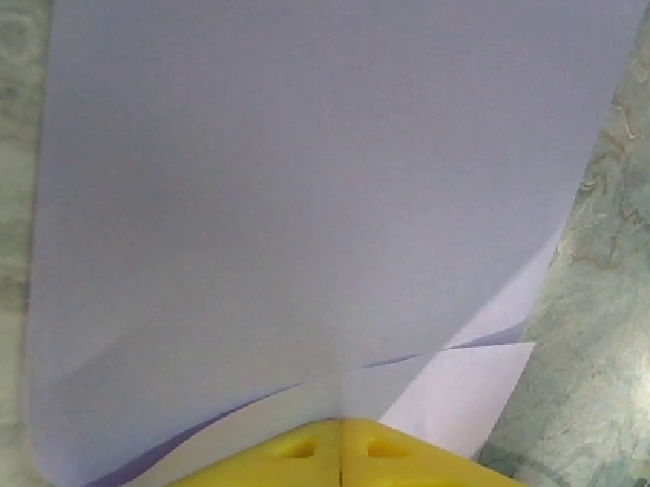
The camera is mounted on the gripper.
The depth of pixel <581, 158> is 133 mm.
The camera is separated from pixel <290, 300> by 77 mm.
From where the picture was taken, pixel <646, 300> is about 225 mm away.
